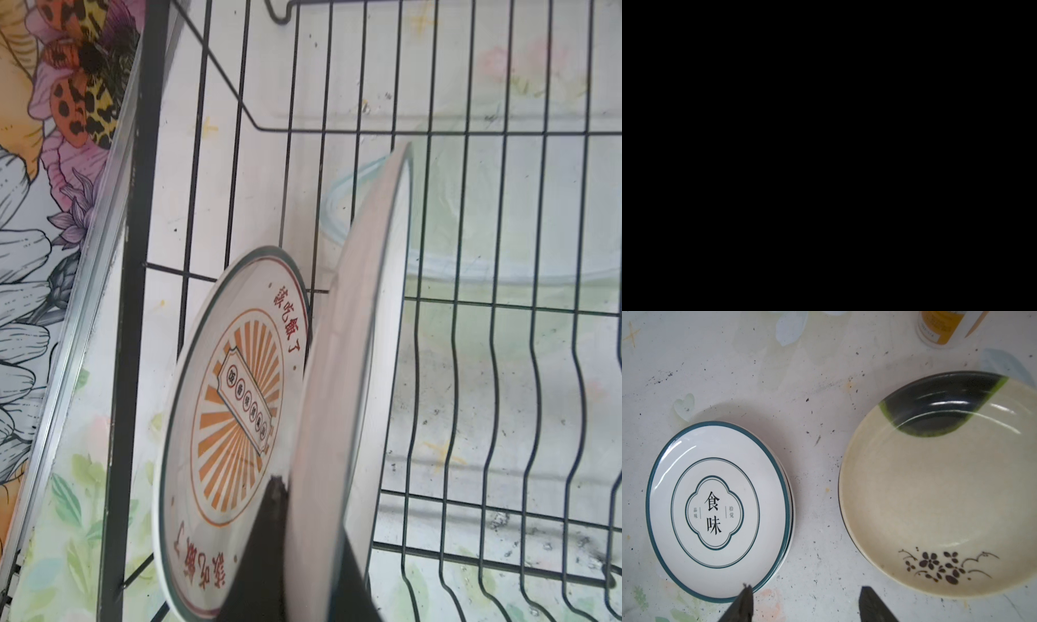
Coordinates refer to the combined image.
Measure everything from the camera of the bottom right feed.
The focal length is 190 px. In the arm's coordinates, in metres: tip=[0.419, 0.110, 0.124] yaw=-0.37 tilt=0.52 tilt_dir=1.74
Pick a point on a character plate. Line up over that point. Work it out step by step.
Character plate: pixel (716, 512)
Going straight down, the gripper lands at: (834, 536)
Error right in the image ~ -0.131 m
Error up in the image ~ 0.023 m
Image right, in the arm's axes = (cos(yaw), sin(yaw)) = (cos(-0.37), sin(-0.37)) = (0.932, -0.362)
Image up, in the arm's axes = (-sin(yaw), cos(yaw)) = (0.362, 0.932)
Move = error right * image right + error up * image up = -0.131 * (0.932, -0.362) + 0.023 * (0.362, 0.932) = (-0.114, 0.069) m
Goal = tip + move = (0.419, 0.110) + (-0.114, 0.069) = (0.305, 0.179) m
Length of the move = sqrt((-0.114)**2 + 0.069**2) = 0.133 m
Lined up before moving (within 0.02 m)? 0.133 >= 0.02, so no
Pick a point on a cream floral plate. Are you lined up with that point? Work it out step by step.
Cream floral plate: pixel (959, 491)
Going straight down, the gripper lands at: (834, 536)
Error right in the image ~ 0.100 m
Error up in the image ~ 0.047 m
Image right, in the arm's axes = (cos(yaw), sin(yaw)) = (cos(-0.37), sin(-0.37)) = (0.932, -0.362)
Image up, in the arm's axes = (-sin(yaw), cos(yaw)) = (0.362, 0.932)
Move = error right * image right + error up * image up = 0.100 * (0.932, -0.362) + 0.047 * (0.362, 0.932) = (0.110, 0.008) m
Goal = tip + move = (0.419, 0.110) + (0.110, 0.008) = (0.529, 0.118) m
Length of the move = sqrt(0.110**2 + 0.008**2) = 0.110 m
Lined up (within 0.02 m)? 0.110 >= 0.02, so no
